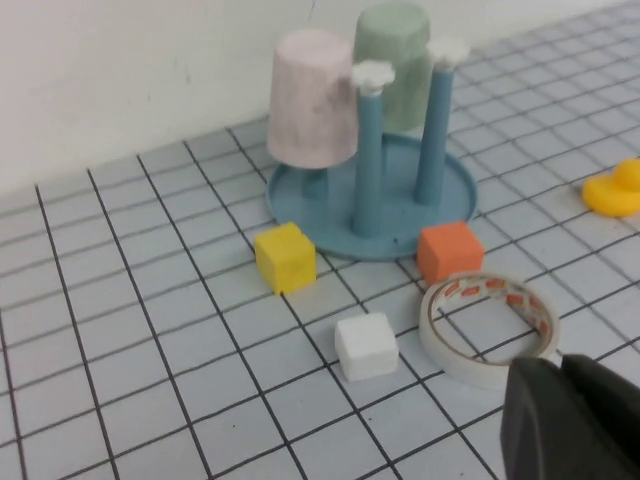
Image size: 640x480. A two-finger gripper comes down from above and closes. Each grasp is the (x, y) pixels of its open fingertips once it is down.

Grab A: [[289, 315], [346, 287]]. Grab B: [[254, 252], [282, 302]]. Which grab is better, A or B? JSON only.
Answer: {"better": "B", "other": "misses"}

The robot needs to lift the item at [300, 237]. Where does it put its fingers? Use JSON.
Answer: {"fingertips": [[252, 282], [317, 257]]}

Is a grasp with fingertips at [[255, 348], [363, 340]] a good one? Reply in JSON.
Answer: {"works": false, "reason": "finger_hits_object"}

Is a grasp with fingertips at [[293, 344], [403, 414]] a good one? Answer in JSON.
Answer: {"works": false, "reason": "slips"}

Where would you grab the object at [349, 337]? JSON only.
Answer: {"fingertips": [[322, 363], [405, 346]]}

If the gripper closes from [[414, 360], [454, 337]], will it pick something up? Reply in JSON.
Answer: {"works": true}

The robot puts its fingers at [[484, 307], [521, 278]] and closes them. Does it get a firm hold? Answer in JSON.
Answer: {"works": true}

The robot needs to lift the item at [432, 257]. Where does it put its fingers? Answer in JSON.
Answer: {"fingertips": [[470, 311], [527, 273]]}

